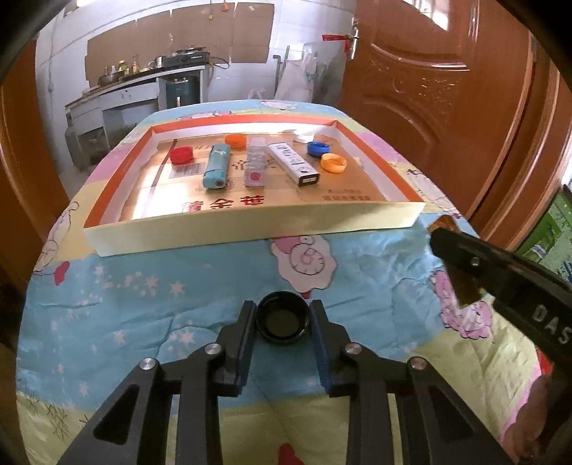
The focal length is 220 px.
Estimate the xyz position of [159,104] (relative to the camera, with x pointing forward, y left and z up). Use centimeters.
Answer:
(113.3, 89.8, 104.6)

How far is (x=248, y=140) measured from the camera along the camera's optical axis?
11.14 inches

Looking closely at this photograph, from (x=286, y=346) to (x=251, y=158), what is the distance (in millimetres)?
173

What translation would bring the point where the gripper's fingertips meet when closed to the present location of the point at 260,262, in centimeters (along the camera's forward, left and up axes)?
(2.1, 1.6, 2.6)

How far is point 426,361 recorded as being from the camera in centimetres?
6.1

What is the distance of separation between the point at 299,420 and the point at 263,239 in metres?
0.126

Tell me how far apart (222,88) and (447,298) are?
2094 millimetres

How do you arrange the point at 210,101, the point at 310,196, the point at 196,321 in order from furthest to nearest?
the point at 210,101 → the point at 310,196 → the point at 196,321

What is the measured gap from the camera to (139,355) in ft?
0.323

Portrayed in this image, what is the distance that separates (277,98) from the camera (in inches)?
51.30

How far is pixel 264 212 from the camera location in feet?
0.478

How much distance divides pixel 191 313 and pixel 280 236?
3.38 inches

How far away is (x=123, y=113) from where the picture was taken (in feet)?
4.013

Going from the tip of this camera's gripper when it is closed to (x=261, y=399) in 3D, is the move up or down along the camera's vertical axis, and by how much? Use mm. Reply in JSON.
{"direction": "down", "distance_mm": 44}

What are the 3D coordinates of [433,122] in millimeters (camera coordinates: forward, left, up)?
(452, -439, 374)

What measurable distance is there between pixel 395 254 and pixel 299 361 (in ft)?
0.392

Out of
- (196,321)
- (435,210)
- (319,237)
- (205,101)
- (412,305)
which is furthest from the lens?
(205,101)

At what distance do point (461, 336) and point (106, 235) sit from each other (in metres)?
0.285

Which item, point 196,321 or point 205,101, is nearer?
point 196,321

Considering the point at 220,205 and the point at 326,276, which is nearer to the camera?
the point at 326,276

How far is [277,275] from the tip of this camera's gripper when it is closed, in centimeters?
2.4

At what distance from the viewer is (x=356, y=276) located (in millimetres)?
153

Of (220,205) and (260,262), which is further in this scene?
(220,205)

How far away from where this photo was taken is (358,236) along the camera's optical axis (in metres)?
0.179

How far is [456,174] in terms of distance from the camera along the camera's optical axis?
432 millimetres

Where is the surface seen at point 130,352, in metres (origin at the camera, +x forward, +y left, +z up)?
(0.098, 0.092, -0.062)

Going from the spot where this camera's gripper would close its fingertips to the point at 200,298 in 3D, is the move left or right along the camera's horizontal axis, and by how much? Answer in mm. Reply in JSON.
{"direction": "left", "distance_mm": 53}
